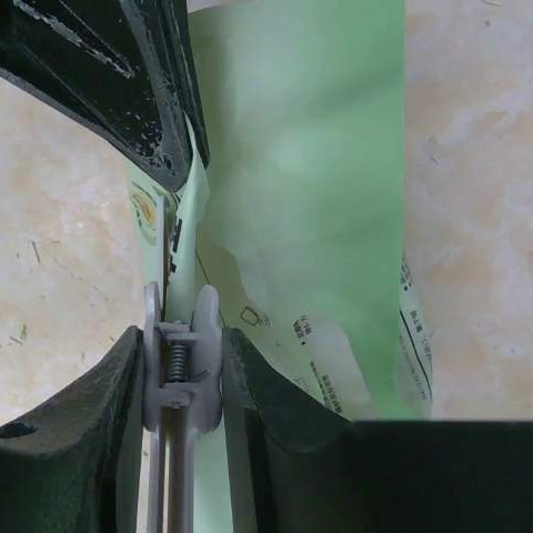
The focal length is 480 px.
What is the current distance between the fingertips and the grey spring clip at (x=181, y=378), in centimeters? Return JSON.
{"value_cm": 1.3}
